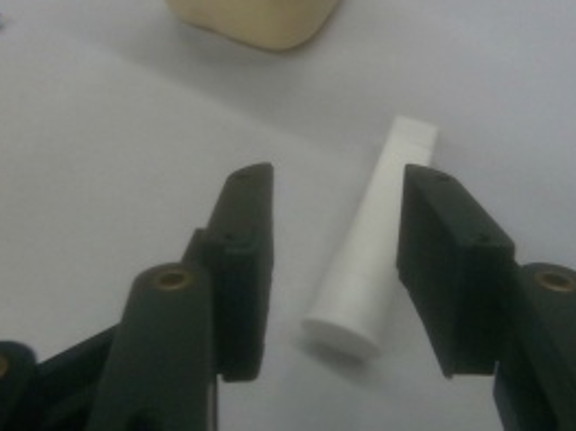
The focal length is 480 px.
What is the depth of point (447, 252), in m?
0.076
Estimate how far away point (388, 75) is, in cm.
22.7
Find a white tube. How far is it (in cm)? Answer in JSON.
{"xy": [344, 320], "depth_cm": 14.1}
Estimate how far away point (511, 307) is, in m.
0.068
